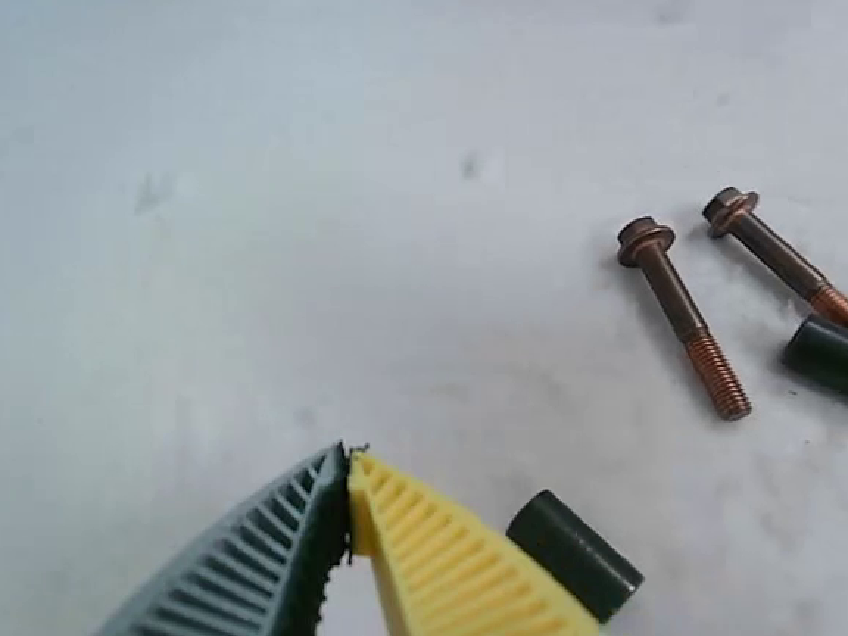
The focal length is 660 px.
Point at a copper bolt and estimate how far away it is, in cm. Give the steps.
Pixel: (644, 239)
Endpoints: (634, 220), (722, 417)
Size in the image = √((722 - 634)² + (417 - 220)²) = 216 px
Real size ≈ 7.4 cm
Depth = focal length × real size / size in the image = 660 × 7.4 / 216 = 22.6 cm
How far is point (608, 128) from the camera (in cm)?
28.6
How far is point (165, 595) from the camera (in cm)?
8.8
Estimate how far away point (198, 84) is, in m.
0.336
